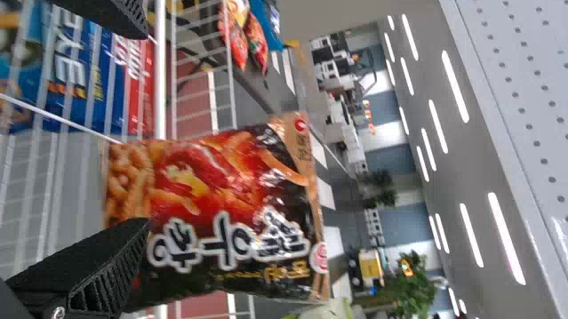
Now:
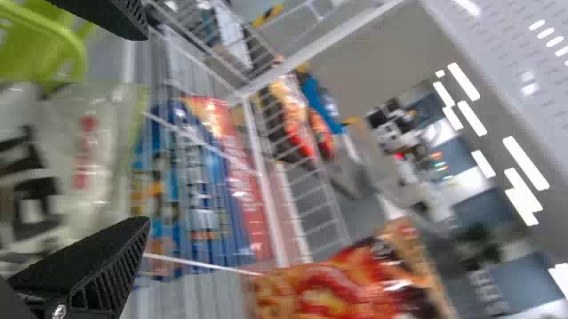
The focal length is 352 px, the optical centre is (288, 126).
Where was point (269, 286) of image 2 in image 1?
[128, 155]
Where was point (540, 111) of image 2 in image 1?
[476, 28]
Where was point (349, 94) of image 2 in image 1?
[299, 15]
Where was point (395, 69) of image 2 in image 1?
[350, 1]
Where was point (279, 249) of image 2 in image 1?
[162, 127]
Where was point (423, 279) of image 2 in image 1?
[304, 176]
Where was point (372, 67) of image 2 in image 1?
out of view
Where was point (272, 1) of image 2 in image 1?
out of view
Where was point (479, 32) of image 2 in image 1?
out of view
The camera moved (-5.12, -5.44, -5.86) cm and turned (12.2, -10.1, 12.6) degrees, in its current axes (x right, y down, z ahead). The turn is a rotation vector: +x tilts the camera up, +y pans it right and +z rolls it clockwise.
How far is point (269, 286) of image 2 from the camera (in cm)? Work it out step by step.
In image 1: (128, 155)
Lens distortion: small
Without the rotation = (128, 155) rotated by (-12.2, 10.1, -12.6) degrees = (210, 256)
Parallax in x = 210 - 269 = -59 px
Pixels from centre = 210 - 288 = -78 px
Depth = (focal length · move right - pixels from centre · move ahead) / parallax = (352 · (-5.12) - (-78) · (-5.86)) / (-59) = (-1802.24 - 457.08) / (-59) = -2259.32 / (-59) = 38.3 cm
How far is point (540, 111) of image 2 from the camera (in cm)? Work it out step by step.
In image 1: (476, 28)
Lens distortion: small
Without the rotation = (476, 28) rotated by (-12.2, 10.1, -12.6) degrees = (531, 51)
Parallax in y = 51 - 111 = -60 px
Pixels from centre = 51 - 126 = -75 px
Depth = (focal length · move down - pixels from centre · move ahead) / parallax = (352 · (-5.44) - (-75) · (-5.86)) / (-60) = (-1914.88 - 439.5) / (-60) = -2354.38 / (-60) = 39.2 cm
